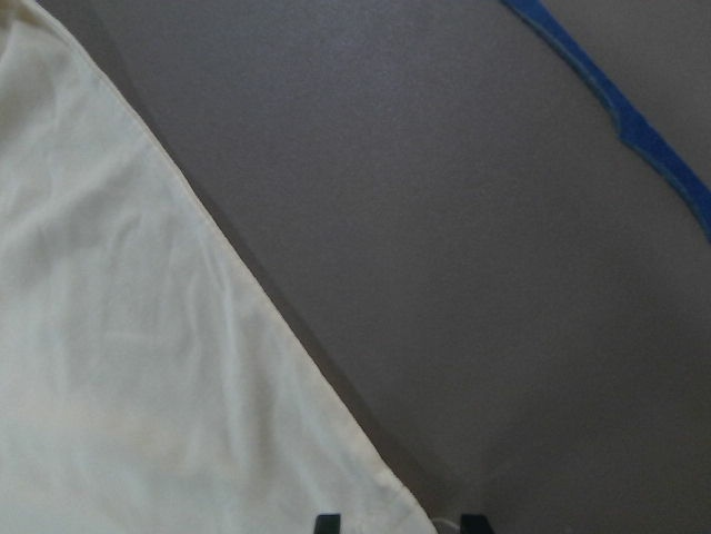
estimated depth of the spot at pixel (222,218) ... 19 cm.
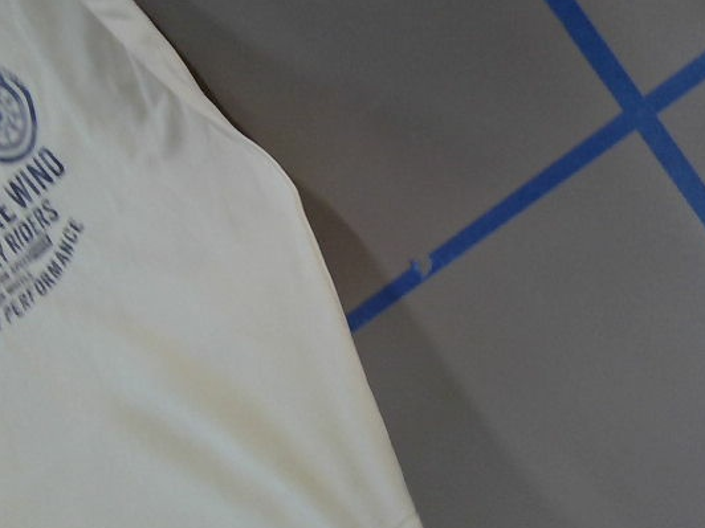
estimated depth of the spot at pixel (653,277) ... 29 cm.
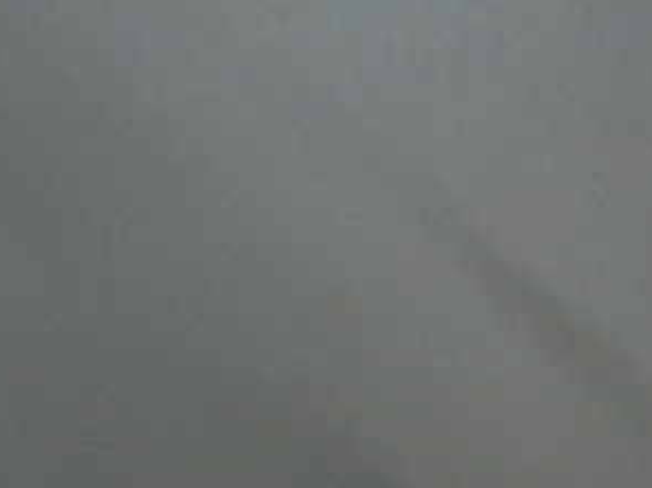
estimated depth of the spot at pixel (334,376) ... 24 cm.
